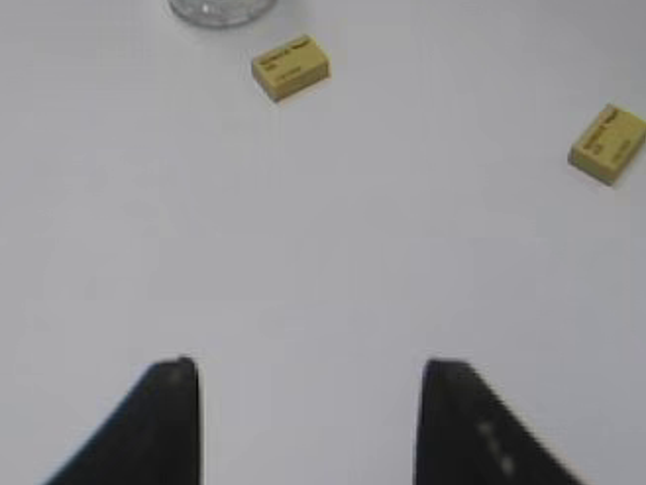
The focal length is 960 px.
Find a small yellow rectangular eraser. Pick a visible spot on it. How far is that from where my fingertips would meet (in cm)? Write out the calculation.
Where the fingertips would meet: at (304, 429), depth ≈ 12.0 cm
Small yellow rectangular eraser: at (295, 63), depth ≈ 45.0 cm
Ahead = object depth - fingertip depth = 45.0 - 12.0 = 33.0 cm
Right of the fingertips ≈ 0.2 cm
Down from the fingertips ≈ -8.4 cm
Straight-line distance = √(ahead² + right² + down²) = √(33.0² + 0.2² + (-8.4)²) = 34.1 cm
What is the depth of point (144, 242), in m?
0.406
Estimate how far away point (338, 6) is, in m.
0.490
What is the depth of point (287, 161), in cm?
43.1
